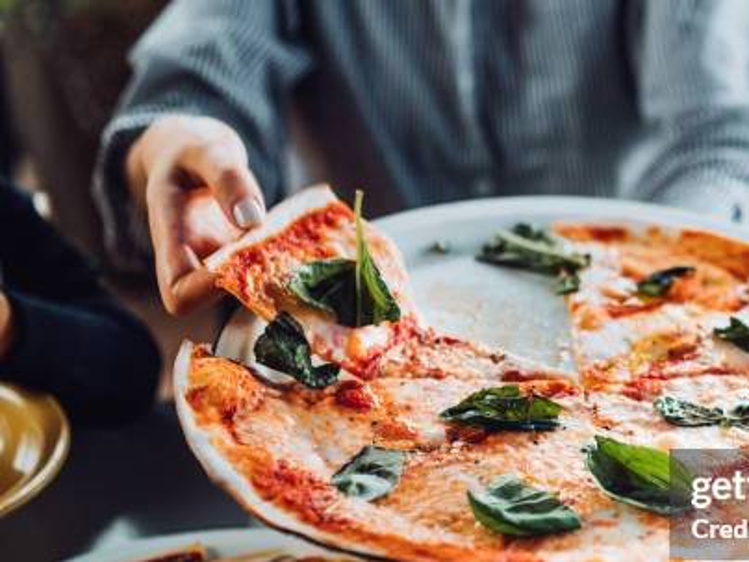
Camera distance of the large round pizza at pixel <536, 427> in cm? -> roughly 75.3cm
Checking: how far is the slice of pizza at pixel <343, 297> from my camera right now in cm? -> roughly 78.1cm
Of pixel <390, 321> and pixel <225, 104>, is the latter farther from the camera? Reply YES or NO. -> YES
Order pixel <640, 293> and pixel <672, 8> by distance to the camera: which is closest? -> pixel <640, 293>
how far the large round pizza at pixel <536, 427> from the slice of pizza at pixel <343, 297>
(in cm) -> roughly 10.0cm
